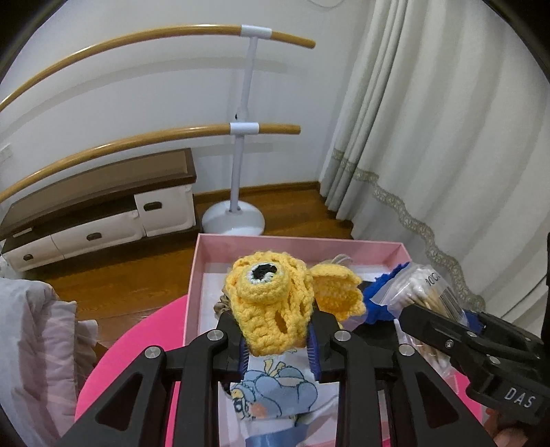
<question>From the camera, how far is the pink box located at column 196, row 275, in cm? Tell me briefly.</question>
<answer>25.2 centimeters.</answer>
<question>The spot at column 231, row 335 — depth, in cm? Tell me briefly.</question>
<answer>8.4 centimeters, roughly.</answer>
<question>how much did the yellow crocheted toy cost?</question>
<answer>can't tell from the photo</answer>
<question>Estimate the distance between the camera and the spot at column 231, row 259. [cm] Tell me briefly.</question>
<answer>The spot at column 231, row 259 sits about 30.1 centimeters away.</answer>
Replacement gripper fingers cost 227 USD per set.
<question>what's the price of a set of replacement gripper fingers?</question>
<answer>227 USD</answer>
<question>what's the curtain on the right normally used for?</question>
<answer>covering a window or blocking light</answer>
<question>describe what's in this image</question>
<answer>A black gripper holds a yellow crocheted toy over an open pink box of assorted items, in a room with wooden rails, a low drawer unit and a pale curtain.</answer>
